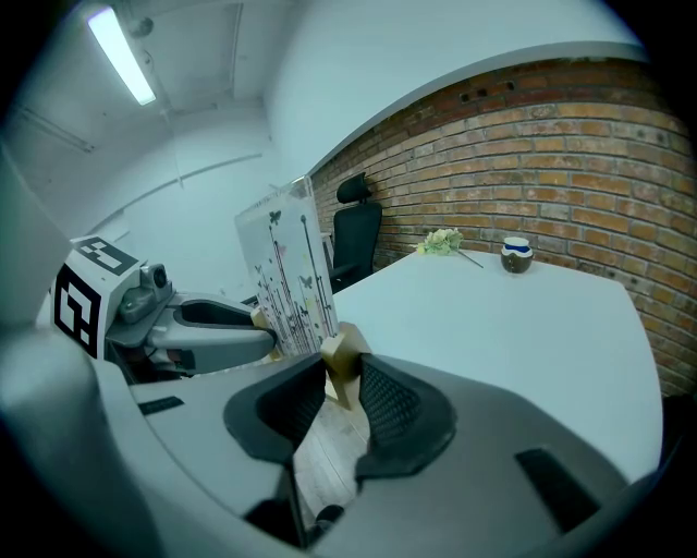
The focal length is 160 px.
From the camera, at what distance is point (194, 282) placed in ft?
6.12

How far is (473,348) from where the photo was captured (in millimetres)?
227

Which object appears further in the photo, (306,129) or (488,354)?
(306,129)

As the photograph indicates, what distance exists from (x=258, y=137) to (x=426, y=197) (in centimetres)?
262.5

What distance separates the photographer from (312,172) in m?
1.49

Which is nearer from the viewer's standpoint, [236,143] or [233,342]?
[233,342]

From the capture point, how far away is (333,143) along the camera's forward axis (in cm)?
95.3

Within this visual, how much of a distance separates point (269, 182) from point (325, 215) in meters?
1.18

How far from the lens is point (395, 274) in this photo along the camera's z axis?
55.1 cm

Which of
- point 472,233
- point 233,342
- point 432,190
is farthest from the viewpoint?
point 432,190

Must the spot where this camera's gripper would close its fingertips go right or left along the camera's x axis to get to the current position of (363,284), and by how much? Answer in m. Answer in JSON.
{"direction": "right", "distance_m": 0.058}

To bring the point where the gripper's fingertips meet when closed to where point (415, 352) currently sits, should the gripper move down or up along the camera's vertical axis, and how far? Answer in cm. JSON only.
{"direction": "down", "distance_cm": 8.4}

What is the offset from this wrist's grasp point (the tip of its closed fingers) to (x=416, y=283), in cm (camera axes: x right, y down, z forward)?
(21.0, -2.6, 35.7)

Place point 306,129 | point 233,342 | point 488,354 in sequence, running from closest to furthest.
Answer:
point 233,342 < point 488,354 < point 306,129

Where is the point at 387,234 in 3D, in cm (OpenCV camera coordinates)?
(27.6, -28.0, 111.8)

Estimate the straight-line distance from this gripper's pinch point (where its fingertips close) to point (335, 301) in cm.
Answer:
38.5

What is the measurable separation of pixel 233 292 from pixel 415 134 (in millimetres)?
2760

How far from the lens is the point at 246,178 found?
1.94 m

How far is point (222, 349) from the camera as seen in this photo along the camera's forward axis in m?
0.10

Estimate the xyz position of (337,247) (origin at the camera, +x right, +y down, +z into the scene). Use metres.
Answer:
(-0.085, -0.211, 1.283)

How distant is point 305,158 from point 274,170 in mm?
1119

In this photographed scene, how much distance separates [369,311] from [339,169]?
130.6 centimetres

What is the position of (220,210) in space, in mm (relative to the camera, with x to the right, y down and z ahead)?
(-1768, -887, 1869)

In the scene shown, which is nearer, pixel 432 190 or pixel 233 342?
pixel 233 342

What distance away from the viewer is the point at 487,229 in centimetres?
56.2

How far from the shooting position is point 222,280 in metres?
2.08

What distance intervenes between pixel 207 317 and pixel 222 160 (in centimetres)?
278.2
